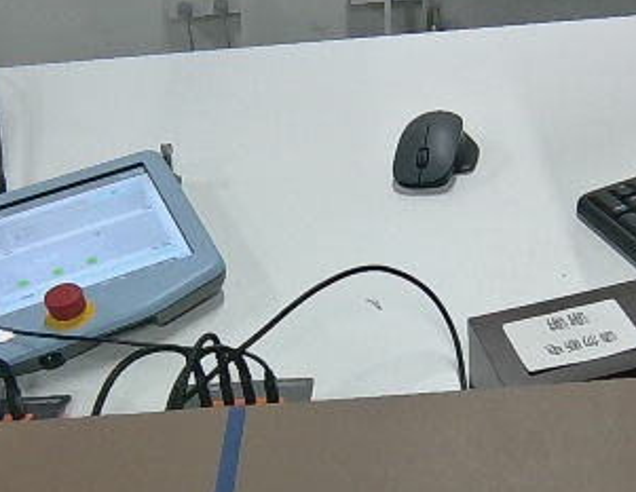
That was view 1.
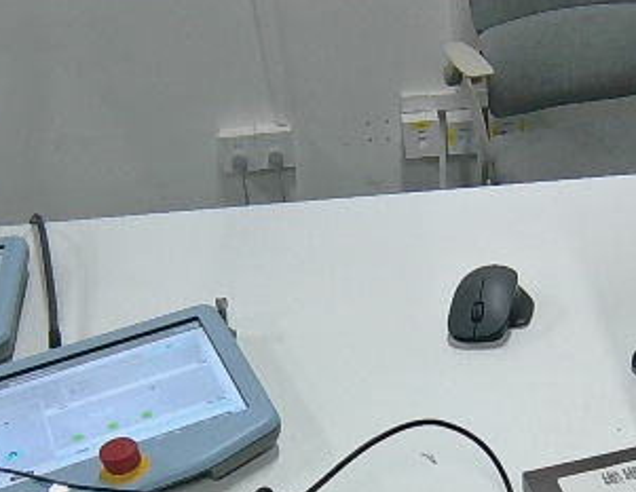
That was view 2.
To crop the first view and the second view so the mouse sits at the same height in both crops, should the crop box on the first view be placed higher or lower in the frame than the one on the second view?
higher
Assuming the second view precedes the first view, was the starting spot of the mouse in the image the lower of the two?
yes
